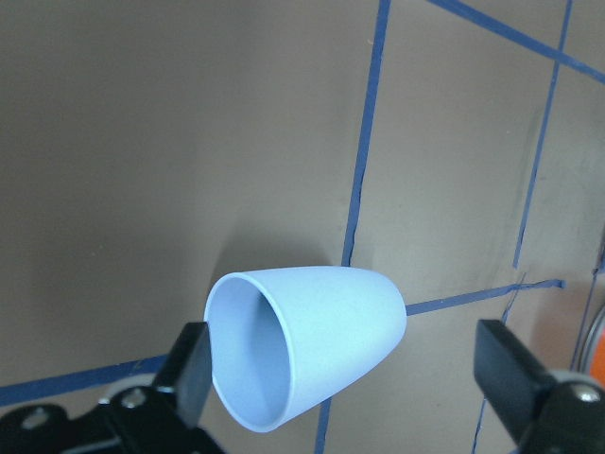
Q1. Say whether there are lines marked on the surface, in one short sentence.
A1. Yes, there are blue lines marked across the surface.

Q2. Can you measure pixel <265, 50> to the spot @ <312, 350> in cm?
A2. 15 centimeters

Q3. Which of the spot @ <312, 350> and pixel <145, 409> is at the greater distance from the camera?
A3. the spot @ <312, 350>

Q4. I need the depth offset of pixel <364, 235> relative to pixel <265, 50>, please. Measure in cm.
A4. 7 centimeters

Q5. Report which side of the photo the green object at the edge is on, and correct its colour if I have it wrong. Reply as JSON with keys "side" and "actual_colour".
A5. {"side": "right", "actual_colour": "orange"}

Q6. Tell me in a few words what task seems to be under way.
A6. Picking up the white cup-like object

